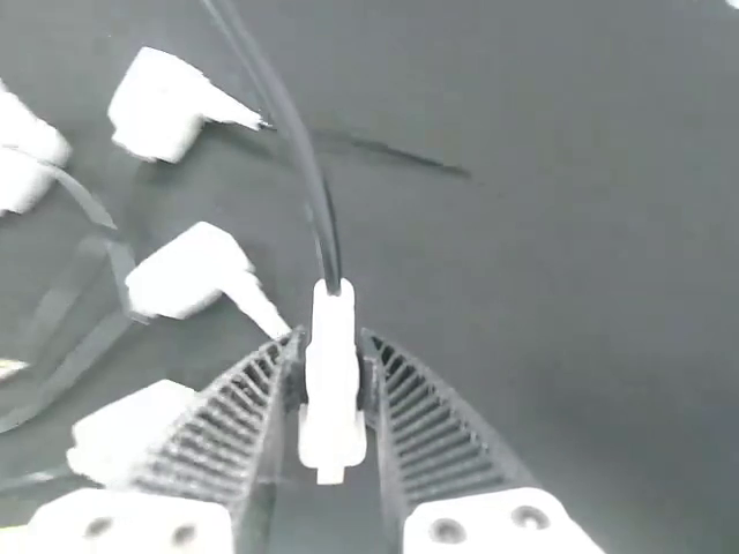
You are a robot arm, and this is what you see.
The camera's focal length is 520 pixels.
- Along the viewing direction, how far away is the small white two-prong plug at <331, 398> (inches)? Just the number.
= 4.7
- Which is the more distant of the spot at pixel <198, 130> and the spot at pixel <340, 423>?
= spot at pixel <198, 130>
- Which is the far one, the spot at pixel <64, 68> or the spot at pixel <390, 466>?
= spot at pixel <64, 68>
